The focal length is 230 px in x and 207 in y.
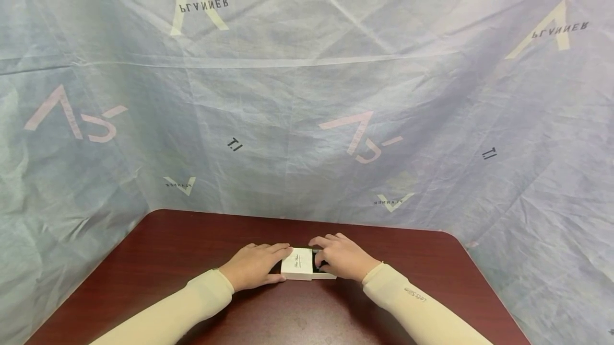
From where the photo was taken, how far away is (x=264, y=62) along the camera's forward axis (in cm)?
40.8

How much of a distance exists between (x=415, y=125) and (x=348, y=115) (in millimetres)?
152

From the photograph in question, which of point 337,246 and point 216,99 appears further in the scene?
point 337,246

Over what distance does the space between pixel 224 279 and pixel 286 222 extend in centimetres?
32.4

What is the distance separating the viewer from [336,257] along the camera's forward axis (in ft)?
1.621

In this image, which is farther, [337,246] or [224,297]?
[337,246]

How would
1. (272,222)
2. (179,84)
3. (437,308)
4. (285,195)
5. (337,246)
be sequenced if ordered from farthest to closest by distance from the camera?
(272,222) > (285,195) > (337,246) > (179,84) > (437,308)

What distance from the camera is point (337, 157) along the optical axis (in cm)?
53.6

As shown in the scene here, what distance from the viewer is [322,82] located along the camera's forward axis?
17.06 inches

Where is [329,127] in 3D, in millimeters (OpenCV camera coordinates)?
(51, -108, 496)

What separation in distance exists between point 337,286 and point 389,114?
46.3cm

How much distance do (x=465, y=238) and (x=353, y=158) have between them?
52.1 centimetres

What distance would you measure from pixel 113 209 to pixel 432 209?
0.885 m

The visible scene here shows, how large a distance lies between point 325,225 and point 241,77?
0.549 m

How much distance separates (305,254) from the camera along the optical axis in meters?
0.596

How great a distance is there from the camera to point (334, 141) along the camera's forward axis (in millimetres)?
510

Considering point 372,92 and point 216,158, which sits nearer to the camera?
point 372,92

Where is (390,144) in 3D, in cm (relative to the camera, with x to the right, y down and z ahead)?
(19.1, -7.1, 51.8)

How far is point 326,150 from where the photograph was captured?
52.9cm

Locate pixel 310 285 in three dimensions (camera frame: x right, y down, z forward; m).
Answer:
(0.010, 0.310, 0.559)

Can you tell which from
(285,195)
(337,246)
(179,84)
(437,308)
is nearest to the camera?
(437,308)

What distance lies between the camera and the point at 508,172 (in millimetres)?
578

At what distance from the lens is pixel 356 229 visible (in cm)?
76.5
